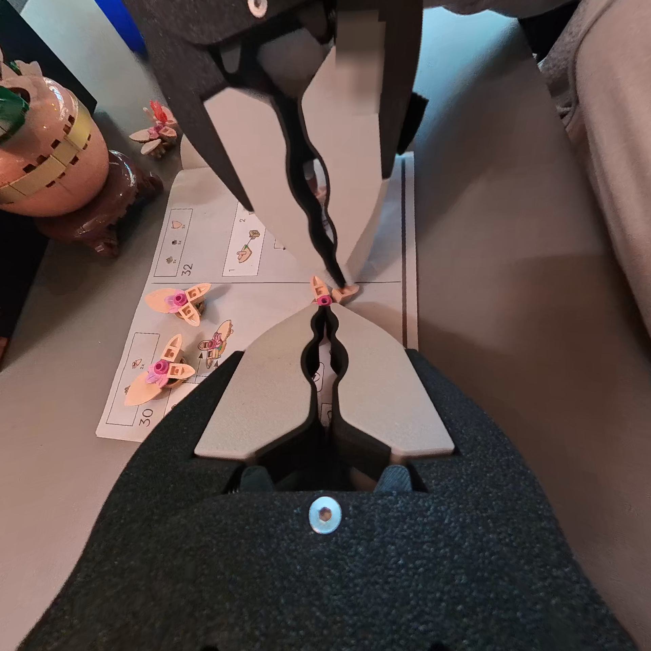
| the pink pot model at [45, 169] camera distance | 145 mm |
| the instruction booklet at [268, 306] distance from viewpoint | 165 mm |
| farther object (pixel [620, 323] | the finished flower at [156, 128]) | the finished flower at [156, 128] |
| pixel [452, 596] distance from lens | 40 mm |
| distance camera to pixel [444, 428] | 68 mm |
